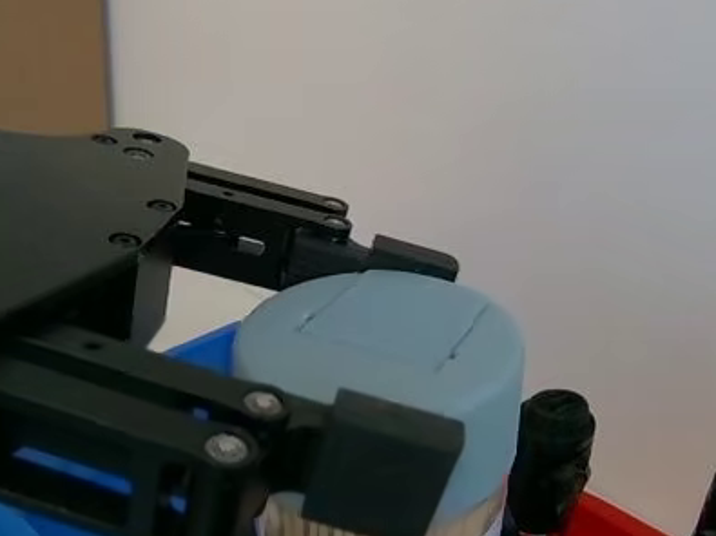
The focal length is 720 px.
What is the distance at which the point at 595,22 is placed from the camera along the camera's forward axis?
44.0 centimetres

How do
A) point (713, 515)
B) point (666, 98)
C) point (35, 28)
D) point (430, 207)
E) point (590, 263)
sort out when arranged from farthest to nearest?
1. point (35, 28)
2. point (430, 207)
3. point (590, 263)
4. point (666, 98)
5. point (713, 515)

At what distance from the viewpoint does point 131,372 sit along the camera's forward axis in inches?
3.42

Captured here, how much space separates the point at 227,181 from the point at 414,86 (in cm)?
40.8

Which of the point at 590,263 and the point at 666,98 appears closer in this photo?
the point at 666,98

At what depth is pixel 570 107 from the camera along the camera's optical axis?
46.4 centimetres

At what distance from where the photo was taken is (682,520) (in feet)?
1.598

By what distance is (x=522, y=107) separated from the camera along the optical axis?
485mm

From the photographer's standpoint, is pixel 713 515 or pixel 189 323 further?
pixel 189 323

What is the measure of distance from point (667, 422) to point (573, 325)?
0.089m

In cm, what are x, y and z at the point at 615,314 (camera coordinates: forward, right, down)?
(47.8, 17.3, 3.1)

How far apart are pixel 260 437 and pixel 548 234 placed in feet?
1.408

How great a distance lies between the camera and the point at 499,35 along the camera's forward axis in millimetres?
483

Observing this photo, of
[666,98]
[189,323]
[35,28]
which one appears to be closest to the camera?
[666,98]

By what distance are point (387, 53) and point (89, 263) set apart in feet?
1.571

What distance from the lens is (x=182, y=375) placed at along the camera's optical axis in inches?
3.51

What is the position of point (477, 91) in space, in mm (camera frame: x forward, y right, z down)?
(506, 84, -124)

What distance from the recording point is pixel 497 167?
511 mm

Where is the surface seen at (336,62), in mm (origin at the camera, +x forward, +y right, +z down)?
(584, -18, -167)

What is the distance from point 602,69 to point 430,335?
38.3cm

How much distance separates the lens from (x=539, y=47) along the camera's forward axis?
467 millimetres

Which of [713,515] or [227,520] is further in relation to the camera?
[713,515]

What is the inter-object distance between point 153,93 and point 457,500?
0.734 m
